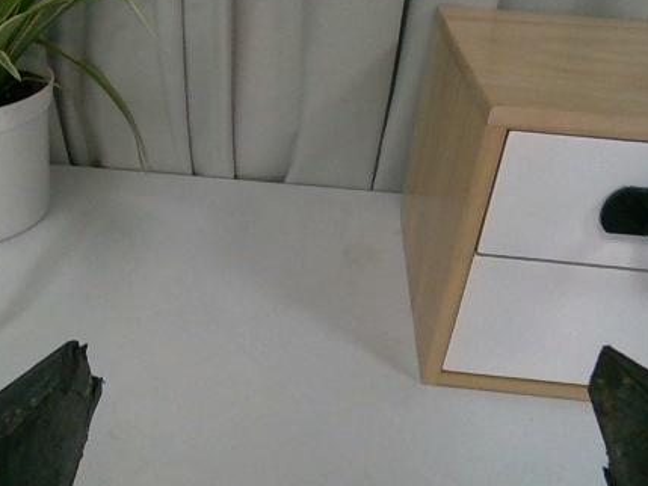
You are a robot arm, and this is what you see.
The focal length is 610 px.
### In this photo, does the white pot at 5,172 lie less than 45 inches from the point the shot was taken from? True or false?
True.

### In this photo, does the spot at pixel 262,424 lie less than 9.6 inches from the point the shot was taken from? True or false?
False.

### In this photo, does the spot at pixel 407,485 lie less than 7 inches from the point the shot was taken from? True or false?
False.

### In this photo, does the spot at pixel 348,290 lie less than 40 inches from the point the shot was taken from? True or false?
True.

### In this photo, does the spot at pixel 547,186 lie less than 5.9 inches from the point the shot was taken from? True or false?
False.

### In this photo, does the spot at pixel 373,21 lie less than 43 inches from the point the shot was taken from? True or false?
True.

